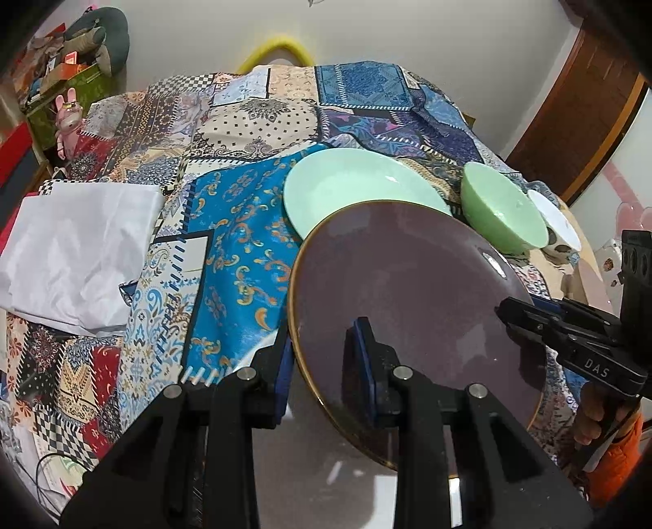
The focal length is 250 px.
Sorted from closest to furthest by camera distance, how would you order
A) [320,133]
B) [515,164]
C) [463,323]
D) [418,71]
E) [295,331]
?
[295,331] → [463,323] → [320,133] → [418,71] → [515,164]

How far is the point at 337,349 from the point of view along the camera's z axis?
0.381 ft

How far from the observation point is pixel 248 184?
240 mm

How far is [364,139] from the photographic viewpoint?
0.34 m

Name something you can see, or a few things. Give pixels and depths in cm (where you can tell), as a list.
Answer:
- brown plate [407, 309]: 14.8 cm
- folded white sheet [78, 252]
- brown wooden door [570, 134]

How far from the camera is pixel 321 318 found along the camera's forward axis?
12.2 cm

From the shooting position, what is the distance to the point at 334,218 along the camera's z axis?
0.510 ft

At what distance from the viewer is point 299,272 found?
12.9cm

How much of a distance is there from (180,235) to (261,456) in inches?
8.39

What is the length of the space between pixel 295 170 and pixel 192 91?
2.141 feet

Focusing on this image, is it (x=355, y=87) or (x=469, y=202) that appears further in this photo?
(x=355, y=87)

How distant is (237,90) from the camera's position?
17.99 inches

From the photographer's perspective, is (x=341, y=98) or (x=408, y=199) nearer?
(x=408, y=199)

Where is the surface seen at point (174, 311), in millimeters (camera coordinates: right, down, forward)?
(-133, 43, 186)

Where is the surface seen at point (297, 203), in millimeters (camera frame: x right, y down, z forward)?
(-26, -53, 216)

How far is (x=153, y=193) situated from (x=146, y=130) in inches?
15.19

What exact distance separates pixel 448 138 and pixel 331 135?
272 millimetres

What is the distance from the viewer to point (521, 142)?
1579 millimetres
